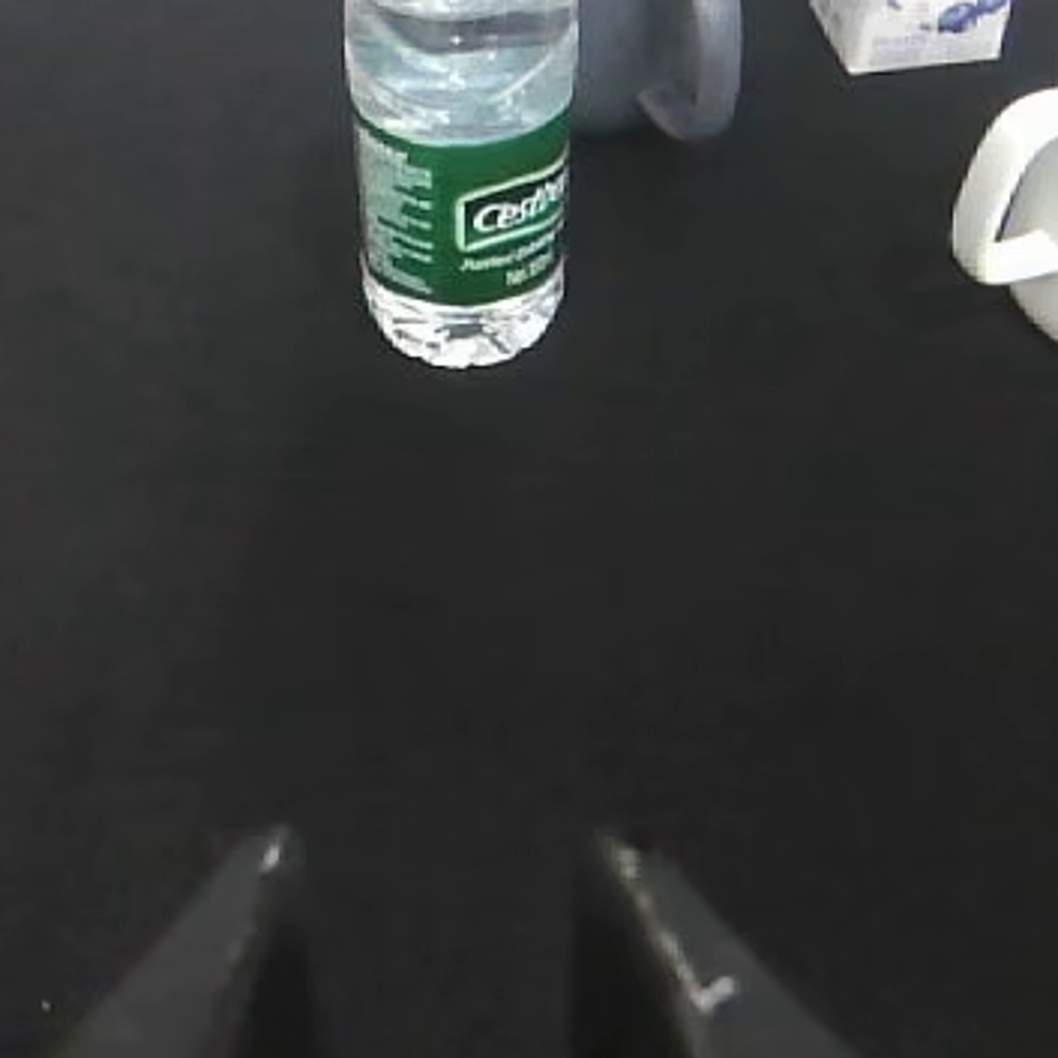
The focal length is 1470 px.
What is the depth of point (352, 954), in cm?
29.7
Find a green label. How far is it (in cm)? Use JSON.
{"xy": [466, 214], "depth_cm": 37.3}
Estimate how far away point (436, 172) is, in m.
0.363
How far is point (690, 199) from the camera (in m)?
0.475
